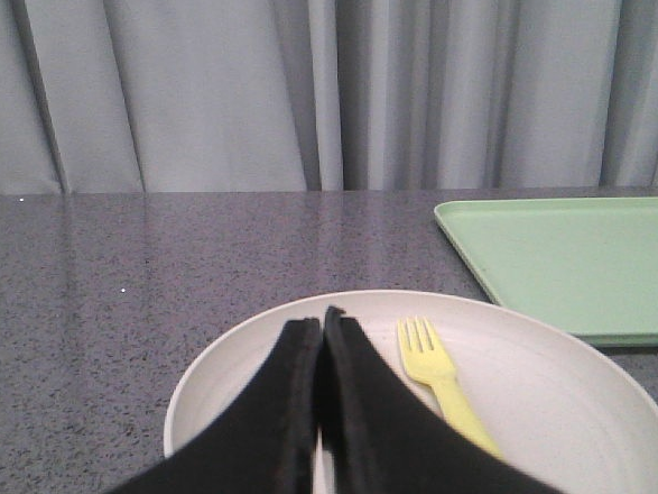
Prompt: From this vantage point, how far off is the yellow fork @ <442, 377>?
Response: 282 millimeters

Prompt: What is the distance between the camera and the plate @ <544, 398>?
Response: 272 millimeters

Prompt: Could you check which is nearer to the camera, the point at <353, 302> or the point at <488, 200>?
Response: The point at <353, 302>

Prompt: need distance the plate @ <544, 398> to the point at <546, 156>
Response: 448 millimeters

